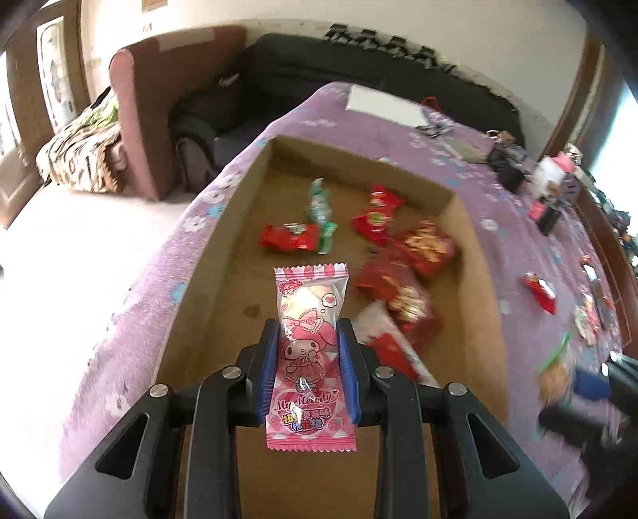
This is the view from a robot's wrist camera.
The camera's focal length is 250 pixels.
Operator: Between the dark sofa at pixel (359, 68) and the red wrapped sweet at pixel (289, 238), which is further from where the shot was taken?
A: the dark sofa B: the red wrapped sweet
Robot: A
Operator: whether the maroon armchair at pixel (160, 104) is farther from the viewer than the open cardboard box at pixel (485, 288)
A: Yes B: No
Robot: A
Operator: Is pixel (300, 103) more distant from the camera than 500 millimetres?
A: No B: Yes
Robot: B
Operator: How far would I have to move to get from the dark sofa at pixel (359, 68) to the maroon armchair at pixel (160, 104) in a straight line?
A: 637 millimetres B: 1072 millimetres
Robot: B
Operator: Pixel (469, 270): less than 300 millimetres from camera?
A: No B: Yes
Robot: B
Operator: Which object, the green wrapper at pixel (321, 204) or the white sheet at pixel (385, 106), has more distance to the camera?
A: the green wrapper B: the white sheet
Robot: B
